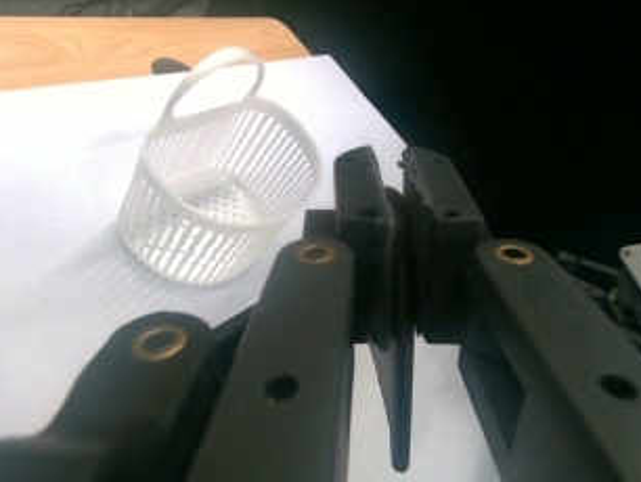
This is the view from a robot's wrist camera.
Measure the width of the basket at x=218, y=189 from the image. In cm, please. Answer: approx. 9.7 centimeters
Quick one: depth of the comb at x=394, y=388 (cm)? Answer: approx. 10.5 centimeters
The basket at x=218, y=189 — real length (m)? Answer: approx. 0.154 meters
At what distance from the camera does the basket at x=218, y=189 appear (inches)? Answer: approx. 15.6 inches
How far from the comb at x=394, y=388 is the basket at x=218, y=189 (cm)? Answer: approx. 32.7 centimeters
